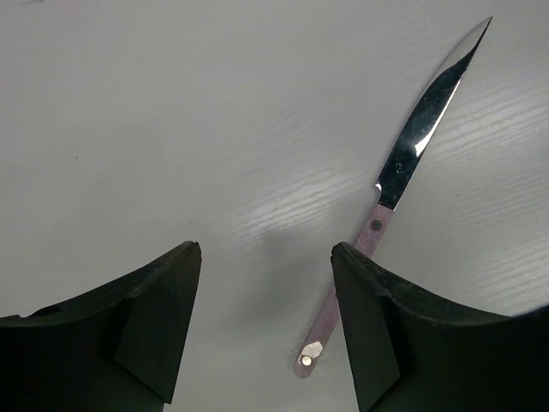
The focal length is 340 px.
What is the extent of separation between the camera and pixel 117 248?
23.7 centimetres

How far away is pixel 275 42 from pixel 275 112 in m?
0.045

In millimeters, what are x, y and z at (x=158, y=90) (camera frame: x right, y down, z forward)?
(-80, -79, 232)

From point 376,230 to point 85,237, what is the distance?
202mm

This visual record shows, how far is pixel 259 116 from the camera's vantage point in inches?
8.55

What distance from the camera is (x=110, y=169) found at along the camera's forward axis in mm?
239

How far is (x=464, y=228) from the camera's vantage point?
7.52 inches

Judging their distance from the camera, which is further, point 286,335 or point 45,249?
point 45,249

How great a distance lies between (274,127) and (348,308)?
13.3 cm

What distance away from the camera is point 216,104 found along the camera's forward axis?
0.223 metres

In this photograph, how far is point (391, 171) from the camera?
198 mm

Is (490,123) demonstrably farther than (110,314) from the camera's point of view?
Yes

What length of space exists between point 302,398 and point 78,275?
7.03 inches

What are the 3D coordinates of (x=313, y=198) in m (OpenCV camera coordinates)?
(0.024, -0.005, 0.209)

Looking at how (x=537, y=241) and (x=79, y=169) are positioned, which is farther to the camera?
(x=79, y=169)

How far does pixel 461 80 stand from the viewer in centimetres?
19.2

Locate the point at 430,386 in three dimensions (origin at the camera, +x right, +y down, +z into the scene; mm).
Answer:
(28, 33, 59)

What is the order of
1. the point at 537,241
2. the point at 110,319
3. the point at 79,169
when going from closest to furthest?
the point at 110,319, the point at 537,241, the point at 79,169

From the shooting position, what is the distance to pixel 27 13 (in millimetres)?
256

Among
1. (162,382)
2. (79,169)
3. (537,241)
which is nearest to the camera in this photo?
(162,382)

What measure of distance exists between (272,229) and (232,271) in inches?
1.51

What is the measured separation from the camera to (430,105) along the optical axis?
0.195 meters

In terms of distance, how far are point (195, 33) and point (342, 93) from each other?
10.8cm
